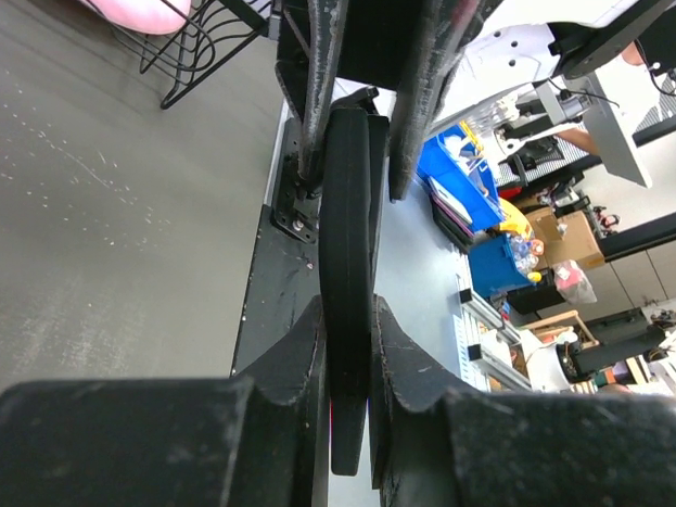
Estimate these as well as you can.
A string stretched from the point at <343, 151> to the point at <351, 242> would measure 30 mm.
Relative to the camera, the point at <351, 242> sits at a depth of 94 mm.
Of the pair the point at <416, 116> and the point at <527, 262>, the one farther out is the point at <527, 262>.
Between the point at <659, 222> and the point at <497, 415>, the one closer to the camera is the point at <497, 415>.
